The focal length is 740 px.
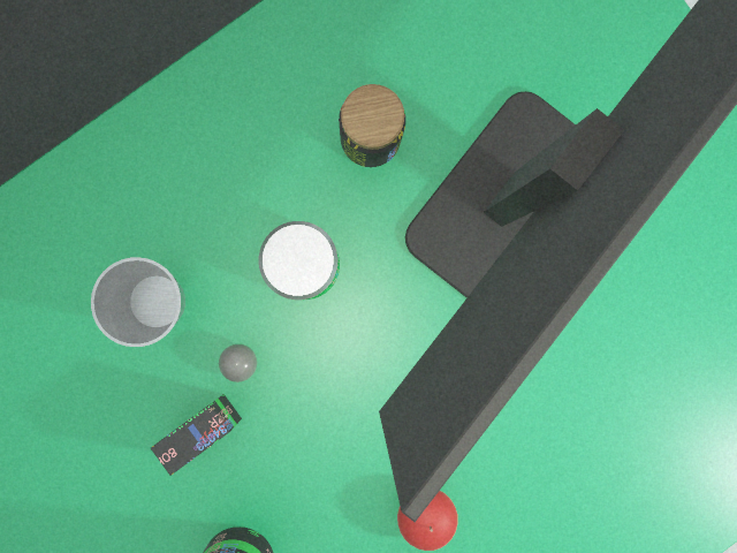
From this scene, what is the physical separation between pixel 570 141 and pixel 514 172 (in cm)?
26.6

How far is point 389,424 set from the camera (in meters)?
0.553

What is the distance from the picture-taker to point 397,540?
793 mm

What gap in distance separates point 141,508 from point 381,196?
0.420 meters

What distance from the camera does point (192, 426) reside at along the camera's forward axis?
2.332 feet

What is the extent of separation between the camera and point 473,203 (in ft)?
2.606

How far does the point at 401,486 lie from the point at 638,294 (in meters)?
0.512

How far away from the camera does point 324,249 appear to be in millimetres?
690

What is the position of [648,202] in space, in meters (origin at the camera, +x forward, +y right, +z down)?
(0.353, 0.134, -0.035)

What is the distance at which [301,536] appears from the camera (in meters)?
0.791

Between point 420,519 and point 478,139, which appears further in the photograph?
point 478,139

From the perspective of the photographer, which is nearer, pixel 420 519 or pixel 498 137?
pixel 420 519

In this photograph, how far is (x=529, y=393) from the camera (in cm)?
80.0

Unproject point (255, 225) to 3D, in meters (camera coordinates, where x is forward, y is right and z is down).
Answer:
(0.799, -0.122, -0.055)

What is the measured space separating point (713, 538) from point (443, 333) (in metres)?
0.420

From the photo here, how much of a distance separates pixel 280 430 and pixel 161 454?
133mm

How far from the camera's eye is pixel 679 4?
0.815 metres

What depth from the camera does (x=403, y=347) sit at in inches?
31.44

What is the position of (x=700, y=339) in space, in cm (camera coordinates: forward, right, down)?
(80.5, 36.1, 6.8)

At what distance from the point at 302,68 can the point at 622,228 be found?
531 mm

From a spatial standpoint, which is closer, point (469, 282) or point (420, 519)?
point (420, 519)
